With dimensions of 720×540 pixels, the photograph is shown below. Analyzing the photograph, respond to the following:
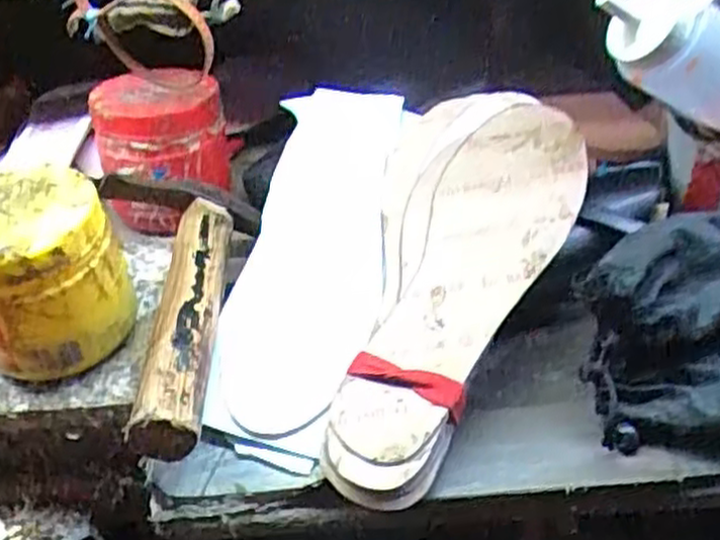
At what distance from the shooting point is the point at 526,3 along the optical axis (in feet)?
2.184

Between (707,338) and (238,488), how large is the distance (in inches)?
10.14

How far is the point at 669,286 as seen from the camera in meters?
0.417

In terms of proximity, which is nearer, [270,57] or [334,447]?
[334,447]

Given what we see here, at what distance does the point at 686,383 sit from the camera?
0.421 metres

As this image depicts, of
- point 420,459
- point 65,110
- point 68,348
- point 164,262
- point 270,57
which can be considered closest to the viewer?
point 420,459

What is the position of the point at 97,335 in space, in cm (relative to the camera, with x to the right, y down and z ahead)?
(-14.9, 3.7, 44.7)

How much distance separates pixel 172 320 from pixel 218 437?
0.069m

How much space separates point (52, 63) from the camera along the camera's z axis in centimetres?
66.5

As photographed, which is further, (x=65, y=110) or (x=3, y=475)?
(x=65, y=110)

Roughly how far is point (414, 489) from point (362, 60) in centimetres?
36.5

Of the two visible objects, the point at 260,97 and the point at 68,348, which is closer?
the point at 68,348

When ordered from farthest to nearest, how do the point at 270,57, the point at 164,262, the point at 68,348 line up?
the point at 270,57
the point at 164,262
the point at 68,348

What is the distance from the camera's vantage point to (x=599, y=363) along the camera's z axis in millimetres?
418

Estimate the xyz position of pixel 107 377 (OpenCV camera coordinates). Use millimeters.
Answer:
(-148, 63, 461)

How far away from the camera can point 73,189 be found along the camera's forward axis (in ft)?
1.440

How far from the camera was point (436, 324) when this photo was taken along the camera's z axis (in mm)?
431

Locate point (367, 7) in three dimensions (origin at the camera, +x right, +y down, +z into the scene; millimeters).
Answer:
(5, -186, 568)

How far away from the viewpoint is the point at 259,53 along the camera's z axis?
0.606 meters

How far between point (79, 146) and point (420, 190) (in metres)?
0.340

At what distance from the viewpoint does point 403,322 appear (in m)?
0.431

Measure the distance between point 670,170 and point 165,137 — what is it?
0.341 meters

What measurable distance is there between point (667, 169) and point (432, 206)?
174 millimetres
